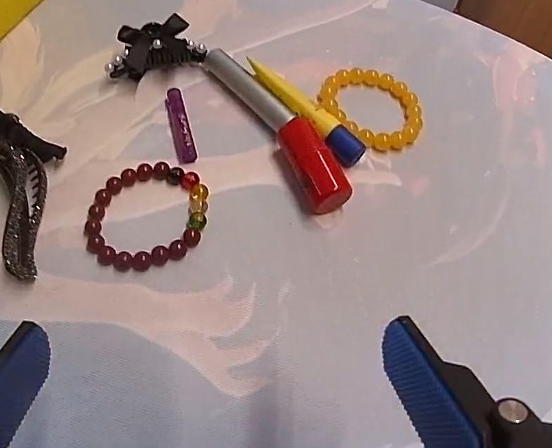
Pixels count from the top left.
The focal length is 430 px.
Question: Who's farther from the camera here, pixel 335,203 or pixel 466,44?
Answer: pixel 466,44

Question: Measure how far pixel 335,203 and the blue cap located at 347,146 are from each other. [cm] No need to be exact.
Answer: 4cm

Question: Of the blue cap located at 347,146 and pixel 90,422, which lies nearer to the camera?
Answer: pixel 90,422

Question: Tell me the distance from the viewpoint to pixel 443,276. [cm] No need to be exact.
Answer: 24cm

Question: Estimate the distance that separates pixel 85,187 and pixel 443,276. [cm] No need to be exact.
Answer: 22cm

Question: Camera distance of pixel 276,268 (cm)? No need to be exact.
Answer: 23cm

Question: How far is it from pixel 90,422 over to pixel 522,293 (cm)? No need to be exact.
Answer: 26cm

